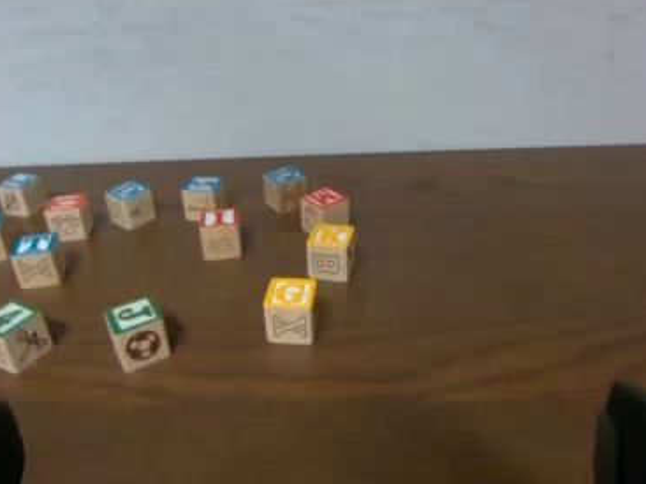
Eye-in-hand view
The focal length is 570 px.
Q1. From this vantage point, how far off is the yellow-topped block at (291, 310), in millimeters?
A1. About 349 mm.

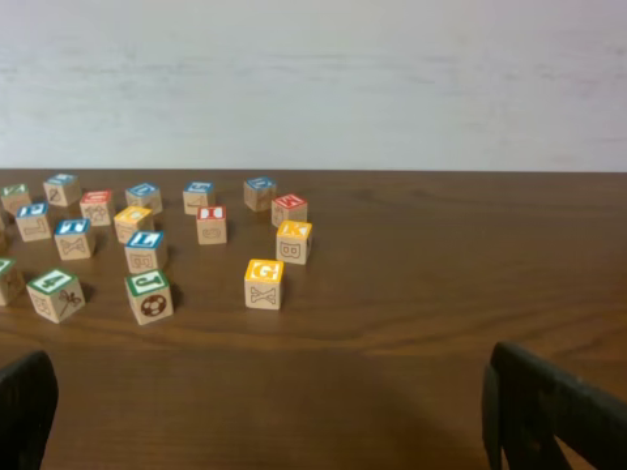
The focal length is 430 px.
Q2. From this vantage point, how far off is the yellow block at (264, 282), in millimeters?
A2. About 347 mm.

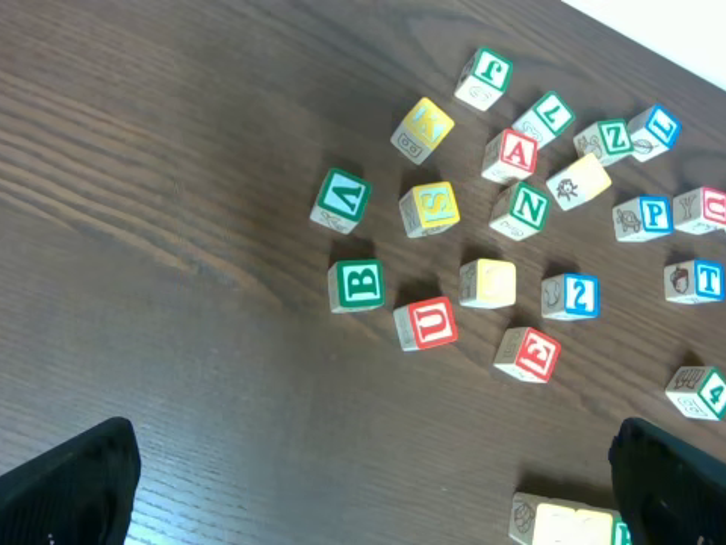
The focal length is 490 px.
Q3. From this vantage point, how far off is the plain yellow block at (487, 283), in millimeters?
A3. About 342 mm.

